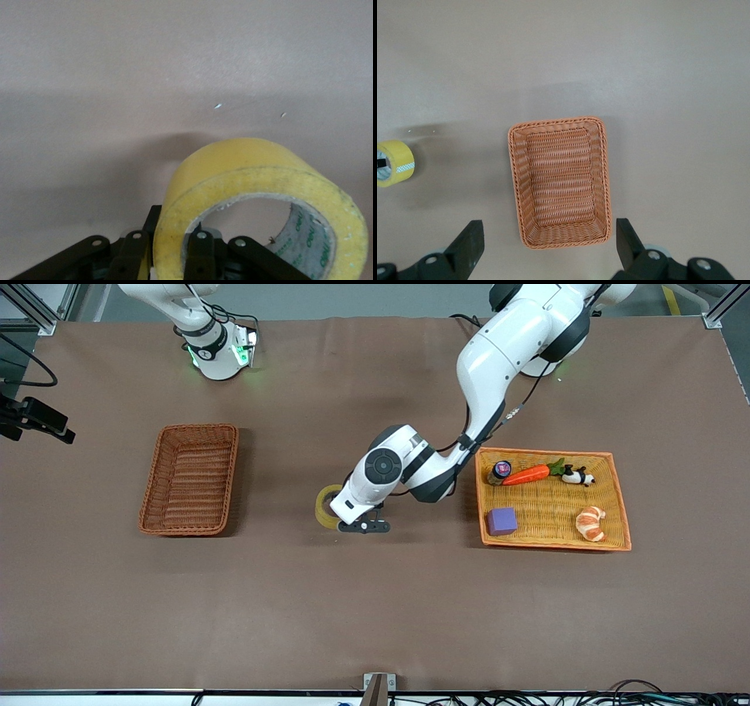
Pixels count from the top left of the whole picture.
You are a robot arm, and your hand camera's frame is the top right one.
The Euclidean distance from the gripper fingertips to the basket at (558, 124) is 16.6 inches.
